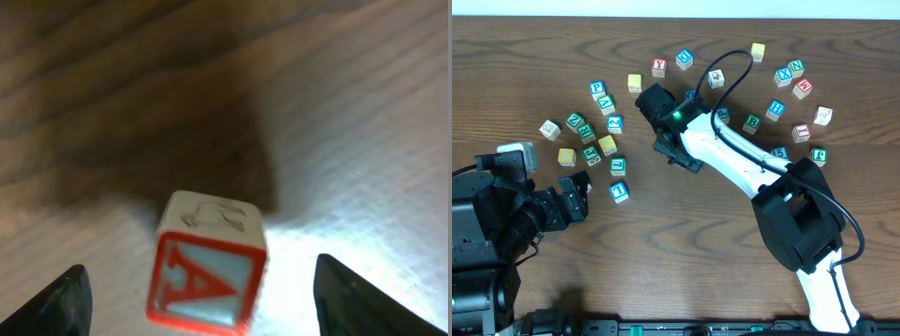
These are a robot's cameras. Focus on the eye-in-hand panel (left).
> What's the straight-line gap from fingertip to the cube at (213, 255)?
1.4 centimetres
